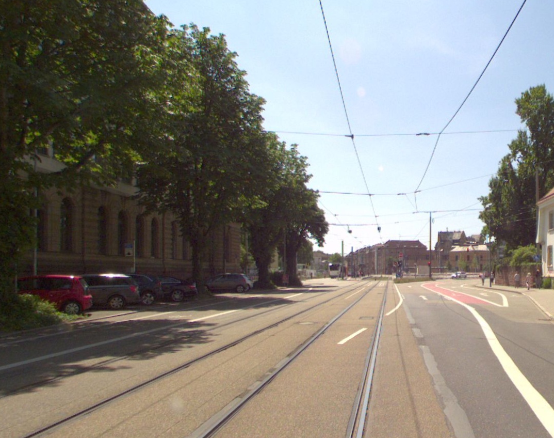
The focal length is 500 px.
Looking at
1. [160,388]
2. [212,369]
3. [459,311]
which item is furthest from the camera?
[459,311]

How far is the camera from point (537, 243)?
4520cm

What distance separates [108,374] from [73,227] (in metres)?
25.0

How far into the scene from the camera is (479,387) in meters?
6.03

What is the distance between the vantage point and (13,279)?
17638 mm

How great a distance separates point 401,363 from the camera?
310 inches

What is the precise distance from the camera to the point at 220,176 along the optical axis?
30575mm

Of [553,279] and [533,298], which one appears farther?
[553,279]

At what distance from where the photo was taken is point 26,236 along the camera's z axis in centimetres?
1693

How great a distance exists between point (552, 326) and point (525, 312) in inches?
223

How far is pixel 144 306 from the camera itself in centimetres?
2437

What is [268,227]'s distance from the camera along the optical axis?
1849 inches

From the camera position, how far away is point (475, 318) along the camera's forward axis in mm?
15819

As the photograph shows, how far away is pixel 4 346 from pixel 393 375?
28.0 feet

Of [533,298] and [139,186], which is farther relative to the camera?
[139,186]

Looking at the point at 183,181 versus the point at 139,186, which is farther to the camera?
the point at 139,186

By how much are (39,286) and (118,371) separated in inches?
517

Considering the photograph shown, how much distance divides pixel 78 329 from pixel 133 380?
832 cm

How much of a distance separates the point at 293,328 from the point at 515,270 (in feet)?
146

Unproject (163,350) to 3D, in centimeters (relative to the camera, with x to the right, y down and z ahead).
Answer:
(-201, 248, 1006)

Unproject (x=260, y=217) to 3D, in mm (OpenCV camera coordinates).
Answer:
(-931, -71, 43766)

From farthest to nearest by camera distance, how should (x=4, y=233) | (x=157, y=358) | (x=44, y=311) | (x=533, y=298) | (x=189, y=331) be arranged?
(x=533, y=298), (x=44, y=311), (x=4, y=233), (x=189, y=331), (x=157, y=358)

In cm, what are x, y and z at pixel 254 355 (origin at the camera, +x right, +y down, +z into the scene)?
(-34, 241, 912)
